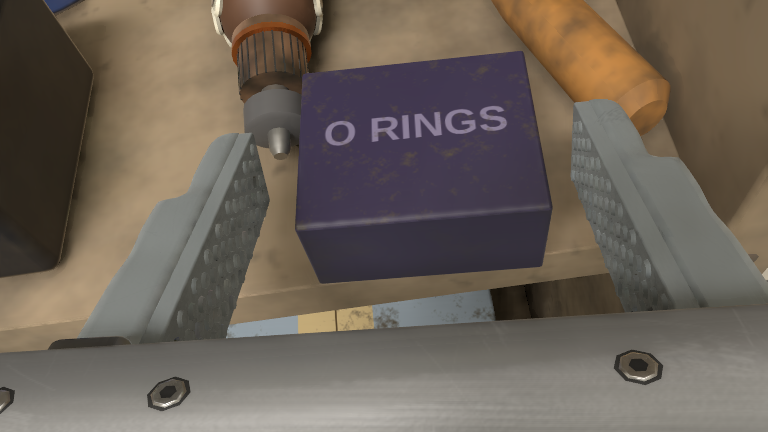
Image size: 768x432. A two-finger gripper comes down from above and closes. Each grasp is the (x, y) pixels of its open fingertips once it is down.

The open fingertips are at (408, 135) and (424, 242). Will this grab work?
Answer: No

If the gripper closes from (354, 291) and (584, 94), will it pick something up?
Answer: No

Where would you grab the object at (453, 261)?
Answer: [[278, 195], [573, 172]]

